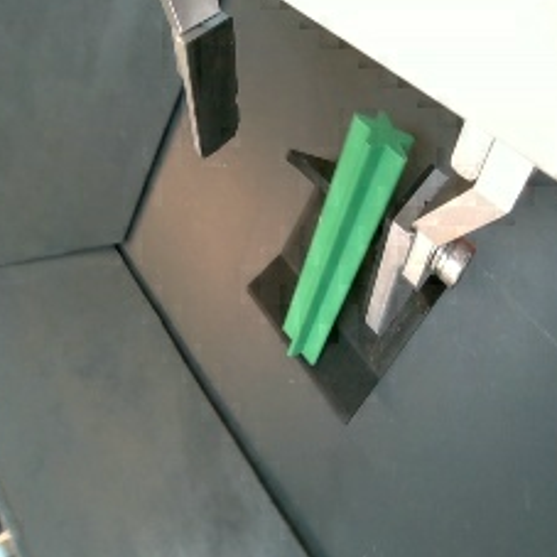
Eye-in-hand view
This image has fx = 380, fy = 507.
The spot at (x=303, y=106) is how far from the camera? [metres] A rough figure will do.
0.33 metres

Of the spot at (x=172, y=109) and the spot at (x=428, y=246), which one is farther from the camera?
The spot at (x=172, y=109)

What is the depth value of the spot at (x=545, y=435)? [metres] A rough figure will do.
0.26 metres

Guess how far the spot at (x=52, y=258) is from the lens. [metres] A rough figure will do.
0.46 metres

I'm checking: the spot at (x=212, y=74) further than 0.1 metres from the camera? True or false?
True

